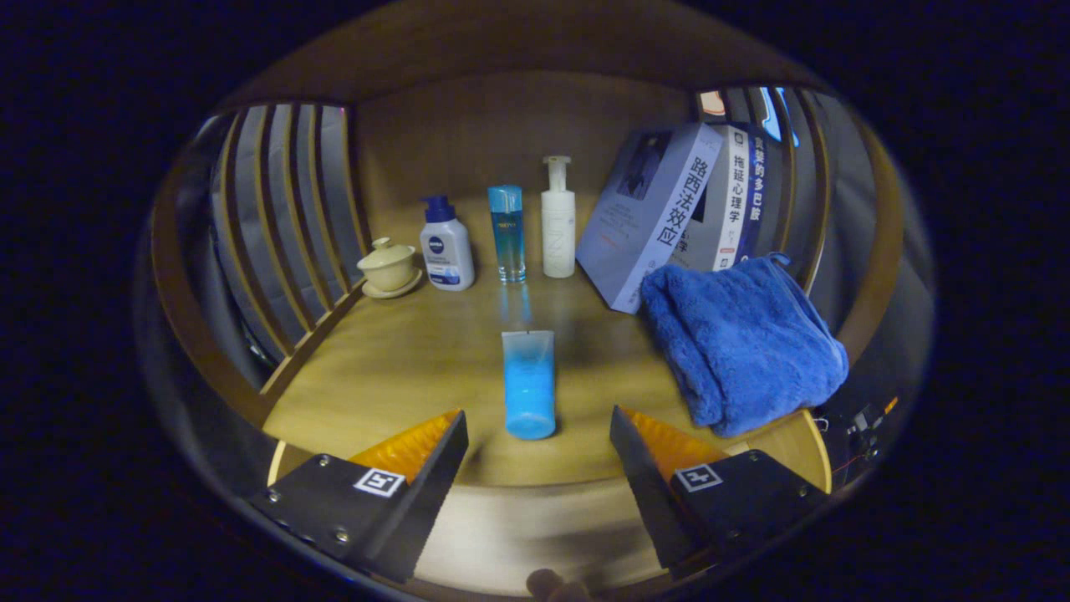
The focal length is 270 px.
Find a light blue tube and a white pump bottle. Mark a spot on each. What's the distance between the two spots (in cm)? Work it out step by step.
Light blue tube: at (529, 385), depth ≈ 15.9 cm
White pump bottle: at (558, 199), depth ≈ 30.3 cm
Gap across the image ≈ 20.8 cm
Depth gap = 30.3 - 15.9 = 14.4 cm
Straight-line distance = √(gap across the image² + depth gap²) = √(20.8² + 14.4²) = 25.3 cm
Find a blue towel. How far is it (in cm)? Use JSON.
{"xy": [756, 354], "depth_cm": 13.9}
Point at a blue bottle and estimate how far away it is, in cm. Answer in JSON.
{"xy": [506, 207], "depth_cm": 29.1}
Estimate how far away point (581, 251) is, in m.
0.386
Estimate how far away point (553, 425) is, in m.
0.146
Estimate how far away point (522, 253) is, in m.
0.340
